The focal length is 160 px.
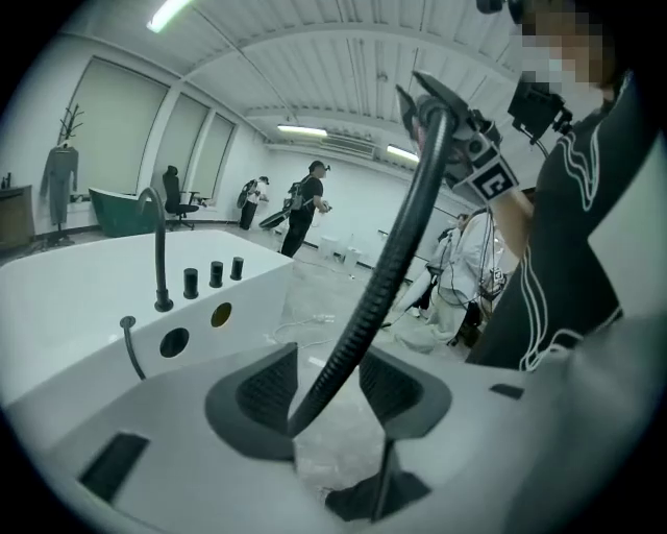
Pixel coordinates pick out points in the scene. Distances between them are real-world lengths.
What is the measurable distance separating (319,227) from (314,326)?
10.650 feet

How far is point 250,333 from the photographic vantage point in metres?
0.745

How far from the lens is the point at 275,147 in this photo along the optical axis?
3.539 metres

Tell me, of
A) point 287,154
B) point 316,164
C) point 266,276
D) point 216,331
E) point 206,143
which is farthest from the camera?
point 287,154

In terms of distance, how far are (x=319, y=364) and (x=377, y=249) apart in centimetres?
347.0

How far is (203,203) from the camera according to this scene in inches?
110.75

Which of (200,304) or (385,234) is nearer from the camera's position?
(200,304)

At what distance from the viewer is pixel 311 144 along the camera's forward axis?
3.387m

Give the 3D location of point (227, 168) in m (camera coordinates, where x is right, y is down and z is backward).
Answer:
(-2.456, -2.359, -2.950)

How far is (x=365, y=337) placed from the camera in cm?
11.0

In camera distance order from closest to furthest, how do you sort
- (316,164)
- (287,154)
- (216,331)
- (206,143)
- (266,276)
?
(216,331) → (266,276) → (316,164) → (206,143) → (287,154)

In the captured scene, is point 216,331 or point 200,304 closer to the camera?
point 200,304

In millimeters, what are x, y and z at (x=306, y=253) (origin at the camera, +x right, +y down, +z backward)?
(-552, -314, -3454)

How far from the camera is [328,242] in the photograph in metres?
3.590

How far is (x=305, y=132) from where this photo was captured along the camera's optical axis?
10.043 feet

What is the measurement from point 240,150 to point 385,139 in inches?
131.69

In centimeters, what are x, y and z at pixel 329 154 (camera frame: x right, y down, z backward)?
(-4.6, -274.1, -332.3)

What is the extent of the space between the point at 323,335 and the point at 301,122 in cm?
392.6

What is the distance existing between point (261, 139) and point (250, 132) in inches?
16.46

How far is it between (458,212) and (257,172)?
18.162 feet

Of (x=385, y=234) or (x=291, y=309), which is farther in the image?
(x=385, y=234)

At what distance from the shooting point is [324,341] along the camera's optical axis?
3.833ft

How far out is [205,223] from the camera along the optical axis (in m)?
3.009
